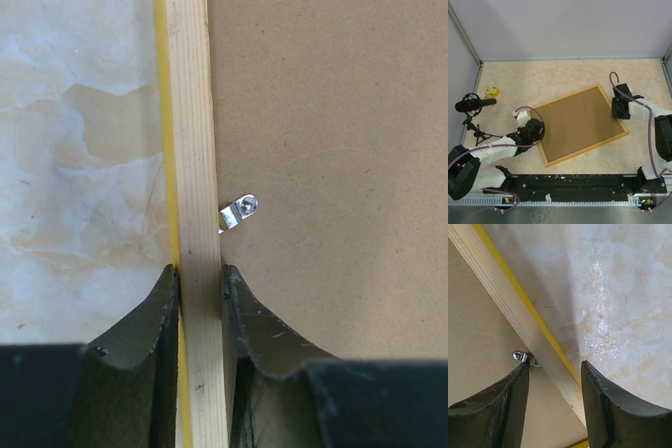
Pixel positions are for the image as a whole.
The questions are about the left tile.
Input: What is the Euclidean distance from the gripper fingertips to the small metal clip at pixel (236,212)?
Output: 28 millimeters
